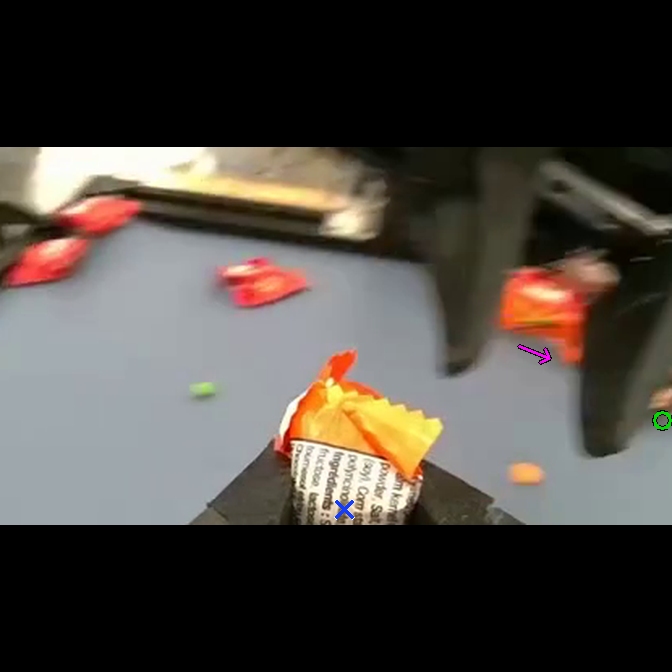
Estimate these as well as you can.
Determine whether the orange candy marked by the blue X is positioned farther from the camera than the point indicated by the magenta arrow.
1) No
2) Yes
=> 1
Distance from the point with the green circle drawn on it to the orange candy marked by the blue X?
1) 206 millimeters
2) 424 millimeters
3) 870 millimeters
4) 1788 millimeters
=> 2
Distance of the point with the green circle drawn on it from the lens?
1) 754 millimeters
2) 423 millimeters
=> 2
